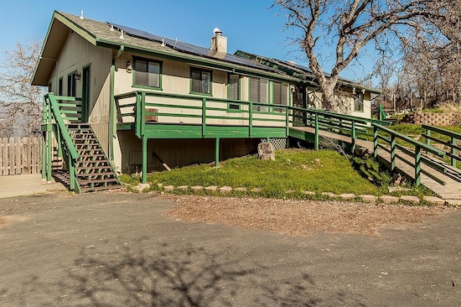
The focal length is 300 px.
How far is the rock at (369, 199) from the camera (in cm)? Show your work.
Edge pixels: (359, 197), (376, 198)
Actual span: about 39.1 cm
Span in pixels = sqrt((376 - 359)^2 + (198 - 197)^2) = 17 px
Depth = focal length * actual span / span in pixels = 300 * 39.1 / 17 = 690.0 cm
